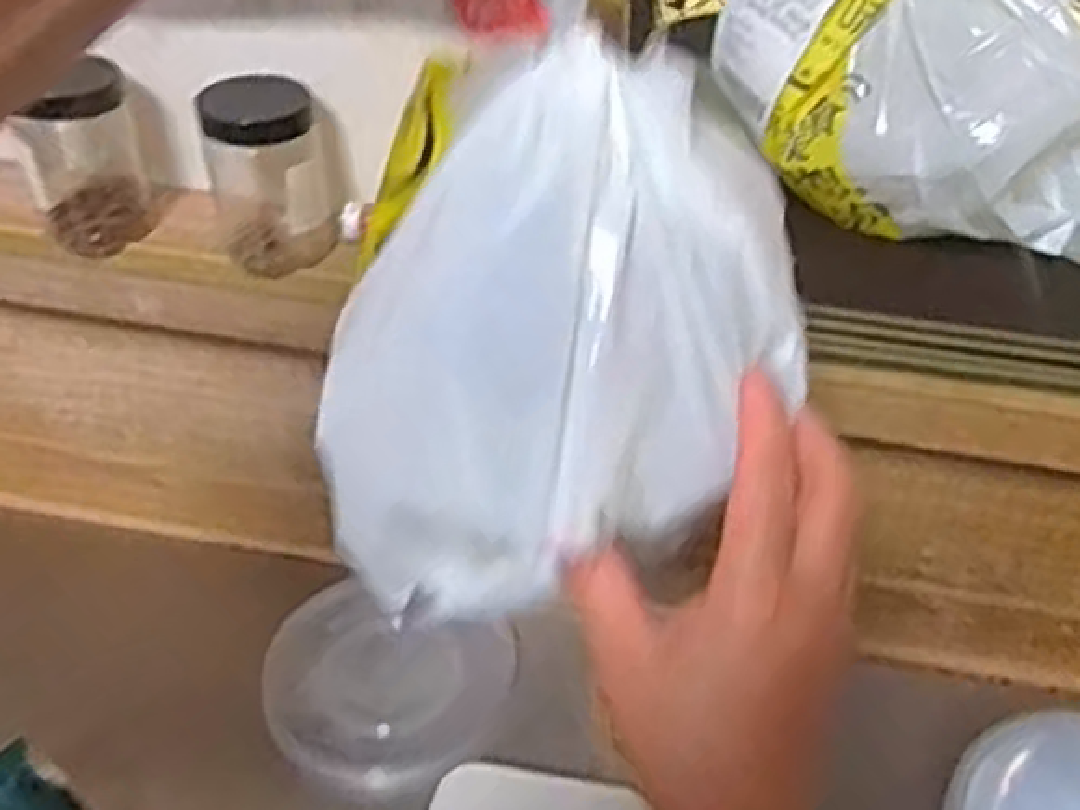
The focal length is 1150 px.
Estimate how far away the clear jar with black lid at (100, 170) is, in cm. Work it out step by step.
Edge pixels: (68, 69), (135, 243)
Actual span ≈ 10.3 cm
Span in pixels = sqrt((135 - 68)^2 + (243 - 69)^2) = 186 px
Depth = focal length * actual span / span in pixels = 1150 * 10.3 / 186 = 63.7 cm
